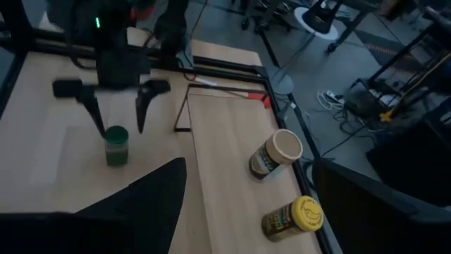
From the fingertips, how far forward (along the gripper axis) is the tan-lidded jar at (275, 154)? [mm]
248
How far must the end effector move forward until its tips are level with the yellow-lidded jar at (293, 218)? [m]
0.172
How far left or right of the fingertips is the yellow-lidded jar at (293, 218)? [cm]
right 8.6
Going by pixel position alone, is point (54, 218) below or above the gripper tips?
below
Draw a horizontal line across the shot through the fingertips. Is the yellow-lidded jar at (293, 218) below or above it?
below
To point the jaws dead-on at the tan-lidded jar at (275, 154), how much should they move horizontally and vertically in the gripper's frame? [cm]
right 6.9 / down 12.2
